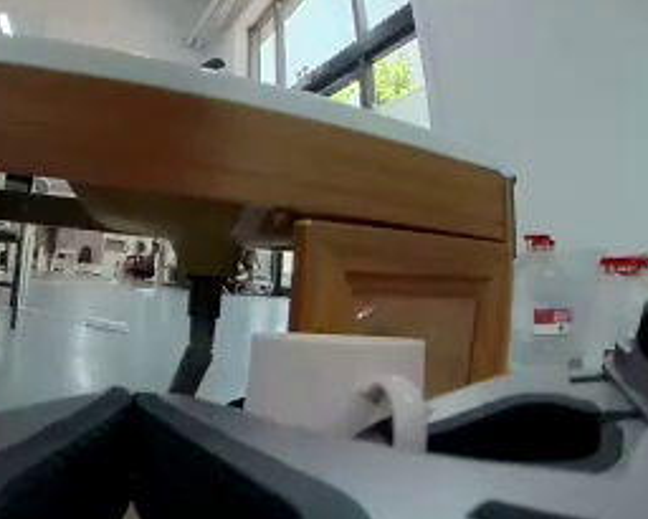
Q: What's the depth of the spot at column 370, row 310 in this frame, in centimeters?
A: 31.3 cm.
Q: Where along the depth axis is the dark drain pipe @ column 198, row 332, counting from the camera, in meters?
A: 0.399 m.
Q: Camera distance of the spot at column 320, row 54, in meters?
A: 4.460 m.
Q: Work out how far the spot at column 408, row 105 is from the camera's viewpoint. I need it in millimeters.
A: 3488 mm.
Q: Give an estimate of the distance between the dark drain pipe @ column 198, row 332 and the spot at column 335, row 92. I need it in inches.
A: 168.6 in.
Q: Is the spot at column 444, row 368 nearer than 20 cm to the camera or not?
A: No.
